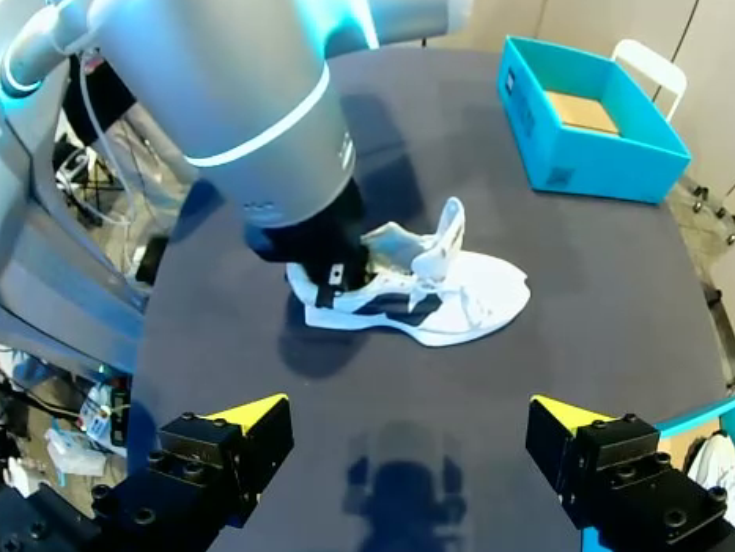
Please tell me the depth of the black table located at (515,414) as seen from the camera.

344 mm.

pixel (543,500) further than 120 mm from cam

Yes.

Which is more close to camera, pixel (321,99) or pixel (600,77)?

Pixel (321,99).

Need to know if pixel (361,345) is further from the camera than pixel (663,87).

No.

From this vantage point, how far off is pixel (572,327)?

384 mm.

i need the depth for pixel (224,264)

489 mm.

